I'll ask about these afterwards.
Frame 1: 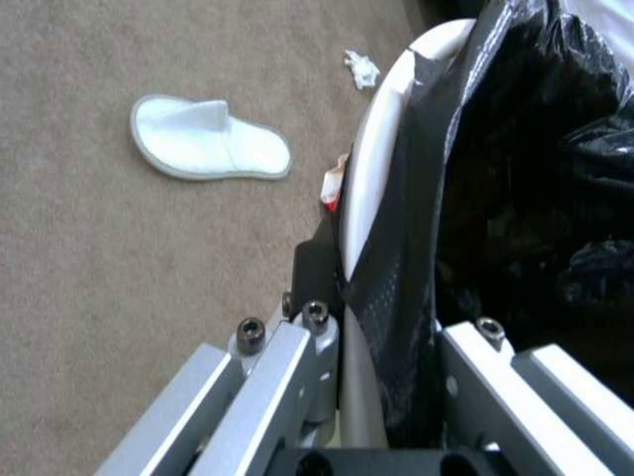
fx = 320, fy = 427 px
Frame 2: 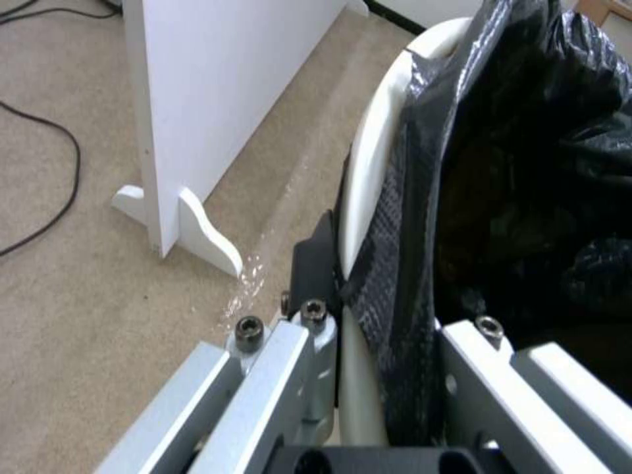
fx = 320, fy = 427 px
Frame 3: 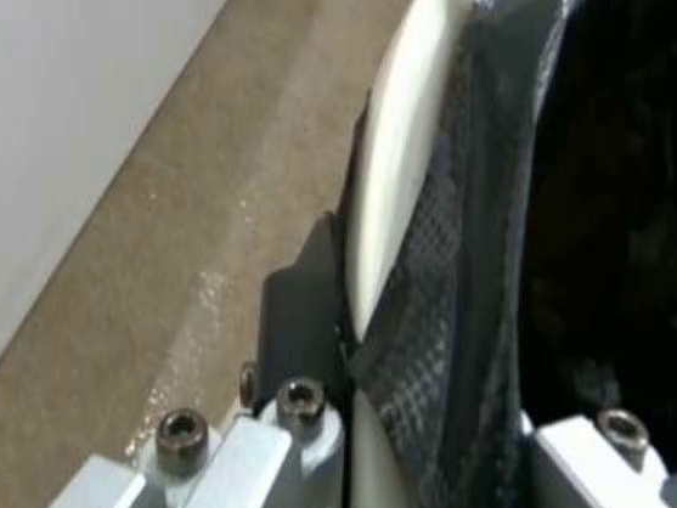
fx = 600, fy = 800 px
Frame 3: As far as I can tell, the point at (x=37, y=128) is 50 centimetres from the camera.
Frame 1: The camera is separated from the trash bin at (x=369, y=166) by 12 centimetres.
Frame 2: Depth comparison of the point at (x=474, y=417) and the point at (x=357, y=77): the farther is the point at (x=357, y=77).
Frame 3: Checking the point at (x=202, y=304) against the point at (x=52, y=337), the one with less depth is the point at (x=52, y=337).
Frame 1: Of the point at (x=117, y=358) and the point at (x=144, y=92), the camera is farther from the point at (x=144, y=92).
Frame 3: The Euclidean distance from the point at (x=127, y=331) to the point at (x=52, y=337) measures 7 centimetres.
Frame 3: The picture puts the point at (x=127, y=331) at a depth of 61 centimetres.
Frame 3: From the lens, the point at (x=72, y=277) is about 61 centimetres away.
